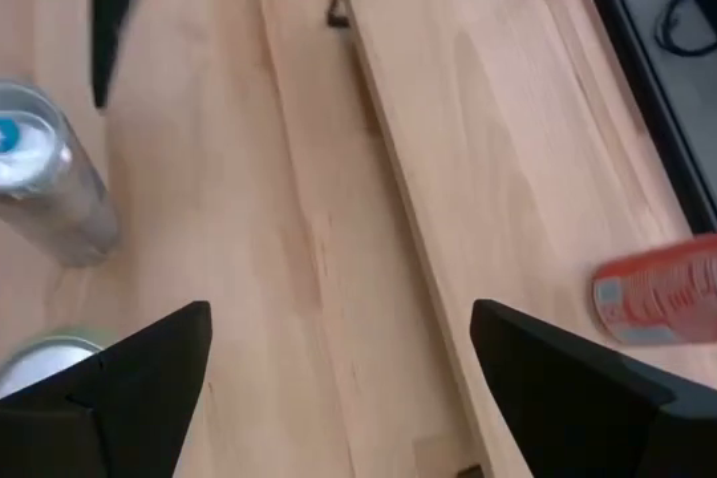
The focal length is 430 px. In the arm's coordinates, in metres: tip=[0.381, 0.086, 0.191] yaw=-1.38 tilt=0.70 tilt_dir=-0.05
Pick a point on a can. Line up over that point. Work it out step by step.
Can: at (4, 150)
Going straight down, the gripper lands at: (265, 357)
Offset right in the image ≈ -0.120 m
Offset up in the image ≈ 0.071 m
Image right, in the arm's axes = (cos(yaw), sin(yaw)) = (cos(-1.38), sin(-1.38)) = (0.190, -0.982)
Image up, in the arm's axes = (-sin(yaw), cos(yaw)) = (0.982, 0.190)
Move = offset right × image right + offset up × image up = -0.120 × (0.190, -0.982) + 0.071 × (0.982, 0.190) = (0.047, 0.131) m
Target = tip + move = (0.381, 0.086) + (0.047, 0.131) = (0.428, 0.217) m
Distance to move = √(0.047² + 0.131²) = 0.139 m
Lined up before the move (within 0.02 m)? 0.139 ≥ 0.02, so no
